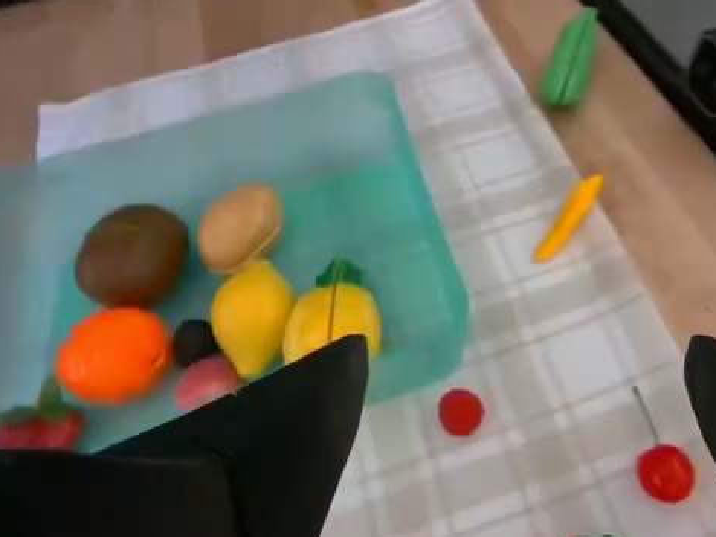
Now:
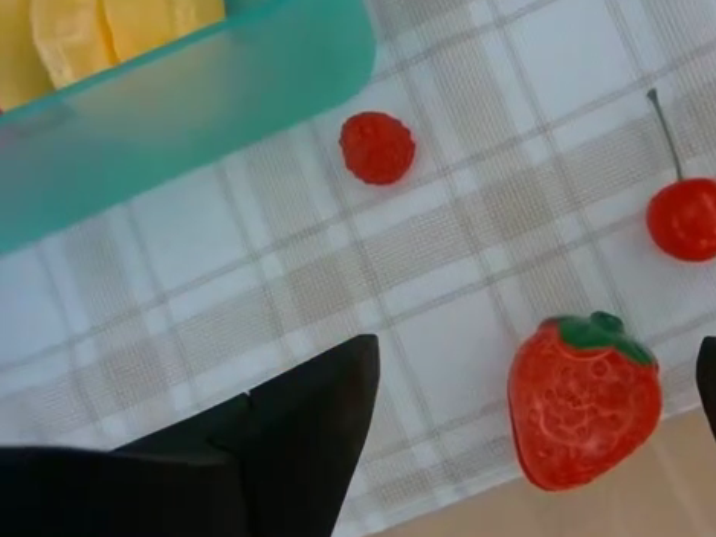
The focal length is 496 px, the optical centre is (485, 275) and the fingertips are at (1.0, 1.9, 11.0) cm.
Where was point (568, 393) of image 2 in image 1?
out of view
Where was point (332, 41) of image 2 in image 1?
[448, 351]
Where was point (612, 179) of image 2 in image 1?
[612, 443]
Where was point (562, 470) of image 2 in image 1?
out of view
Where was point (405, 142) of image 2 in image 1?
[479, 409]
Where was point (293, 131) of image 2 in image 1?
[405, 397]
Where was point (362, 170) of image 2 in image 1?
[449, 426]
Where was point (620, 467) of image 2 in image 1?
out of view
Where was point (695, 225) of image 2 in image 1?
[668, 477]
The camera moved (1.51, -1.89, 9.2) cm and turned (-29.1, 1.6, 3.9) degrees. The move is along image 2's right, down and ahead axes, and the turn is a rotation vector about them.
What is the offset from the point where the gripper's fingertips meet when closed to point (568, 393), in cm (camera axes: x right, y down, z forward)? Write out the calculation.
Same point in image 1: out of view, so can't triangulate
Depth by eye ~ 12.3 cm
Right of the camera = (x - centre x) * depth / focal length = (568 - 485) * 12.3 / 496 = 2.1 cm
Down from the camera = (y - centre y) * depth / focal length = (393 - 275) * 12.3 / 496 = 2.9 cm
From the fingertips = (right, down, depth) - fingertips = (2.1, 2.9, 12.3) - (1.0, 1.9, 11.0) = (1.1, 1.0, 1.3) cm
Between the fingers? maybe
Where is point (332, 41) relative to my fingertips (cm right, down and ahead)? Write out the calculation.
Same point in image 1: (448, 351)
Lens distortion: small
With the camera's turn undone = (448, 351) rotated by (29.1, -1.6, -3.9) degrees = (428, 94)
Parallax in x = 428 - 332 = 96 px
Pixels from centre = 428 - 485 = -57 px
Depth = (focal length * move right - pixels from centre * move ahead) / parallax = (496 * 1.51 - (-57) * 9.2) / 96 = (748.96 - (-524.4)) / 96 = 1273.36 / 96 = 13.3 cm
Right of the camera = (x - centre x) * depth / focal length = (332 - 485) * 13.3 / 496 = -4.1 cm
Down from the camera = (y - centre y) * depth / focal length = (41 - 275) * 13.3 / 496 = -6.3 cm
From the fingertips = (right, down, depth) - fingertips = (-4.1, -6.3, 13.3) - (1.0, 1.9, 11.0) = (-5.1, -8.2, 2.3) cm
Between the fingers? no
